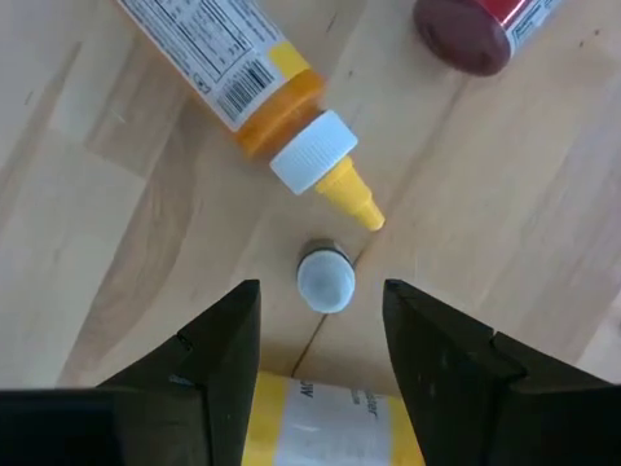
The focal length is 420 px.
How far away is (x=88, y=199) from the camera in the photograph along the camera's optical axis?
156 millimetres

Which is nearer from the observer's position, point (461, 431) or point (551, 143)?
point (461, 431)

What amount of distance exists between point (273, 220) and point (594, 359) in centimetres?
13.4

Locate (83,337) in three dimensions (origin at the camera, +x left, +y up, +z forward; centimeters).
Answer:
(9.0, -4.1, 16.2)

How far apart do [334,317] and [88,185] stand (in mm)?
106

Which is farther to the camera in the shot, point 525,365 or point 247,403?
point 247,403

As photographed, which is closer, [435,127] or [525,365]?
[525,365]

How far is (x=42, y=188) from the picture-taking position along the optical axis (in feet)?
0.510

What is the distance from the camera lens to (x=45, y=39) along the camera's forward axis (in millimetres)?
150

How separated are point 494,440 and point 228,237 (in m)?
0.116

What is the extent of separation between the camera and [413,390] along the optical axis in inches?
3.50

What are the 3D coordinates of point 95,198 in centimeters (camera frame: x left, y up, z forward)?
(8.2, 1.3, 15.6)

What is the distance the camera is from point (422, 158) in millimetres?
157

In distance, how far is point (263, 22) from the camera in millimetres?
123

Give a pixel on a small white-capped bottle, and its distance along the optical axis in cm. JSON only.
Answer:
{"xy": [326, 277], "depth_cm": 12.1}

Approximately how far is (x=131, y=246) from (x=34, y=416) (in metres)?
0.135

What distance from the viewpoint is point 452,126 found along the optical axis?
0.511 feet

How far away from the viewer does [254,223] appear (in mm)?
158
